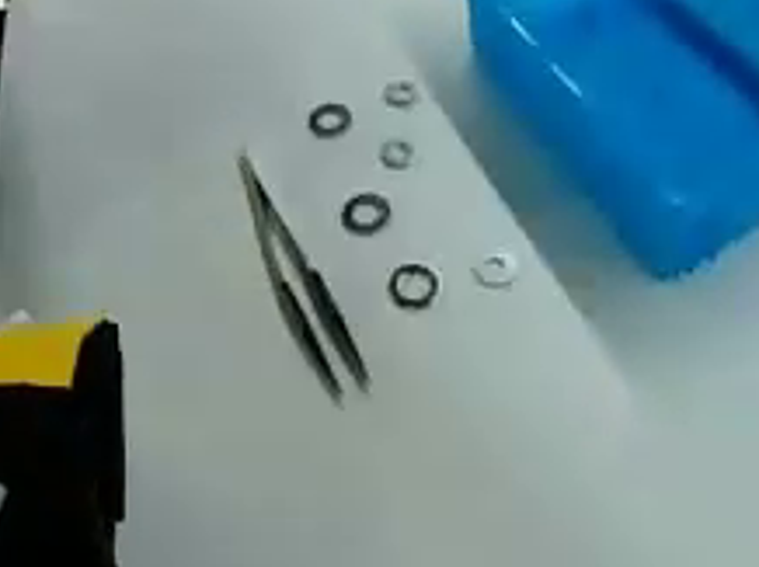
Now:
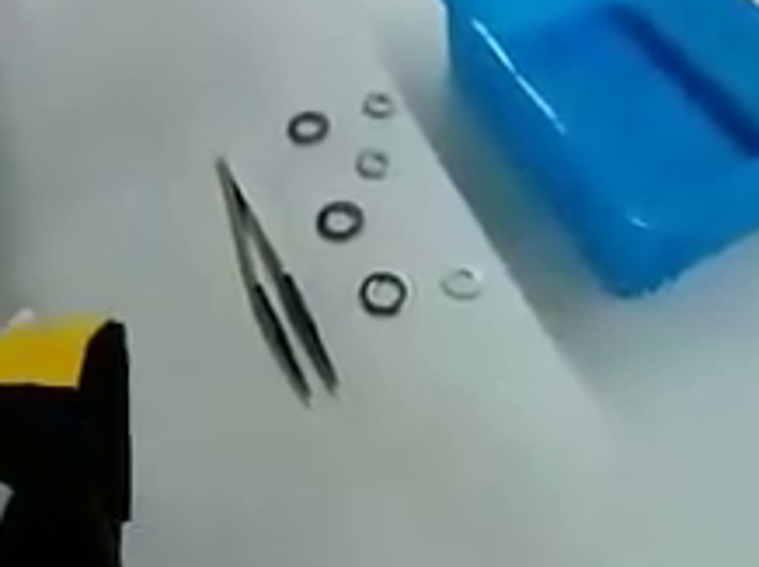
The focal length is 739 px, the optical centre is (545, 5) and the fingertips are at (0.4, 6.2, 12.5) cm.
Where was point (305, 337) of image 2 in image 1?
[334, 332]
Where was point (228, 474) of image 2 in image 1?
[255, 473]
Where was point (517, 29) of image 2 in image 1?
[540, 9]
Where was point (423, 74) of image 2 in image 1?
[445, 60]
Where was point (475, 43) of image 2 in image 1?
[497, 24]
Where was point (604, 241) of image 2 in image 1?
[638, 222]
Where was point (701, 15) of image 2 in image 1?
out of view
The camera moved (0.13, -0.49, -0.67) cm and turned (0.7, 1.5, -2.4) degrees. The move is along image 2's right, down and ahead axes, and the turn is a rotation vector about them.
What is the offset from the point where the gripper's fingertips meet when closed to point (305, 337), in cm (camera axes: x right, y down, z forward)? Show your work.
Same point in image 1: (334, 332)
Lens distortion: too large to triangulate
Depth: about 23.1 cm
Right of the camera: about -8.4 cm
Down from the camera: about 11.7 cm
Offset = (right, down, depth) - fingertips = (-8.4, 11.7, 23.1) - (0.4, 6.2, 12.5) = (-8.8, 5.5, 10.6) cm
Between the fingers? no
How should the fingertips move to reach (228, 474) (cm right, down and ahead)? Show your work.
Same point in image 1: (255, 473)
Lens distortion: too large to triangulate
Depth: about 18.4 cm
Right of the camera: about -10.1 cm
Down from the camera: about 14.9 cm
Offset = (right, down, depth) - fingertips = (-10.1, 14.9, 18.4) - (0.4, 6.2, 12.5) = (-10.5, 8.7, 5.9) cm
Between the fingers? no
